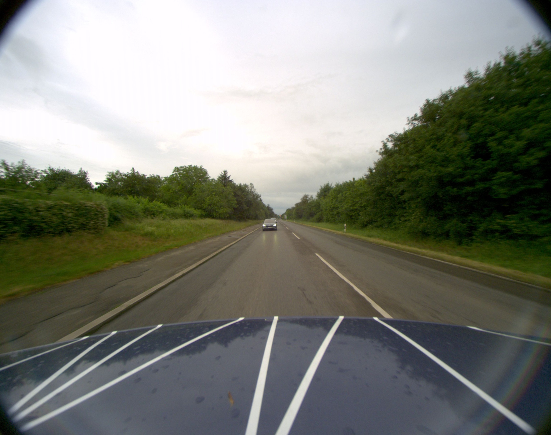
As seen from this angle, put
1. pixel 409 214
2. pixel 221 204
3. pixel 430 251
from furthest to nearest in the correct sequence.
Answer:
pixel 221 204 → pixel 409 214 → pixel 430 251

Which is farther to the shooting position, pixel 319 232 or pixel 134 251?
pixel 319 232

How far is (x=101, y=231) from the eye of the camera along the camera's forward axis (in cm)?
983

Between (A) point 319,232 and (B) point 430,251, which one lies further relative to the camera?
(A) point 319,232

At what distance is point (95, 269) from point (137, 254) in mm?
3169

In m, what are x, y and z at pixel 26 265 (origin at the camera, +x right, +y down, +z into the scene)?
(-7.44, 1.37, 5.76)

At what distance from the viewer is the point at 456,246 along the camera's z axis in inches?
410

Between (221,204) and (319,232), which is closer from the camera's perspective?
(319,232)

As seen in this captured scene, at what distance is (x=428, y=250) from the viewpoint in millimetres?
10794

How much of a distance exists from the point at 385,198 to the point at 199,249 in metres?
17.0

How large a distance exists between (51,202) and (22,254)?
9.14ft

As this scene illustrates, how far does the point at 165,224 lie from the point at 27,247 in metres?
9.30

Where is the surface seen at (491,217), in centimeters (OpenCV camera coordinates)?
(1025, -10, 924)

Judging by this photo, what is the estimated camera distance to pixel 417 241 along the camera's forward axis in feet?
42.7

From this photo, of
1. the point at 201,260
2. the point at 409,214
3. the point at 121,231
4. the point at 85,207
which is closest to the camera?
the point at 201,260

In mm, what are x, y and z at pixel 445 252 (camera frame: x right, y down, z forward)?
(8968, 1723, 10262)

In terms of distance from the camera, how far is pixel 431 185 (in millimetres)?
9602

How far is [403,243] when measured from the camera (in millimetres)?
13066

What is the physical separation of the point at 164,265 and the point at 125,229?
8.52 metres

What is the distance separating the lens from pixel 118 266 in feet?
20.8

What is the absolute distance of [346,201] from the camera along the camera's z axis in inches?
1047

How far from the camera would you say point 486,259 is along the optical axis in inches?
319

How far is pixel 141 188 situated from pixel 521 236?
34658 mm
